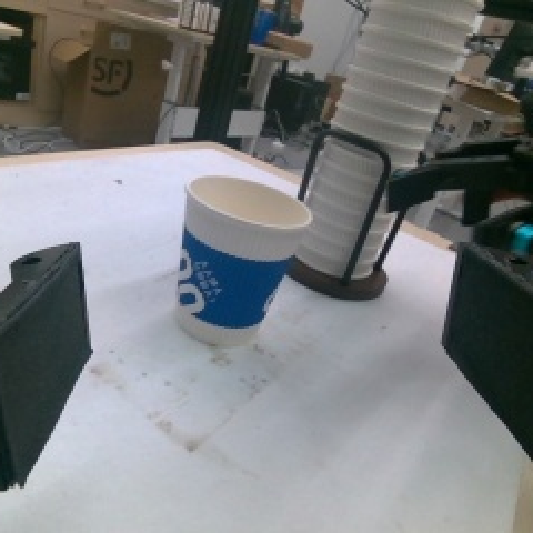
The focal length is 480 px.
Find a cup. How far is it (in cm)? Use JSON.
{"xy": [232, 232], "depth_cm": 26.4}
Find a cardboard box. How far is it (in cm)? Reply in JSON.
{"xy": [114, 83], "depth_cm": 259.8}
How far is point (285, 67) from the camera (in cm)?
407.5
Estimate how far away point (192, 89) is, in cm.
250.0
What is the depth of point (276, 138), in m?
4.08
